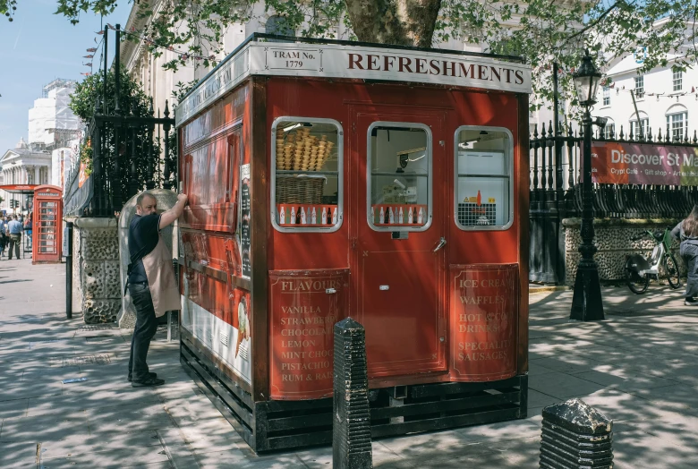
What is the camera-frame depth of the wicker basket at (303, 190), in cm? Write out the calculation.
Edges: (275, 189), (323, 190)
Real span parallel to the image plane ~ 36.1 cm
Span in pixels = sqrt((323 - 275)**2 + (190 - 189)**2) = 48 px
Focal length ~ 680 px
Distance = focal length * real span / span in pixels = 680 * 36.1 / 48 = 511.4 cm
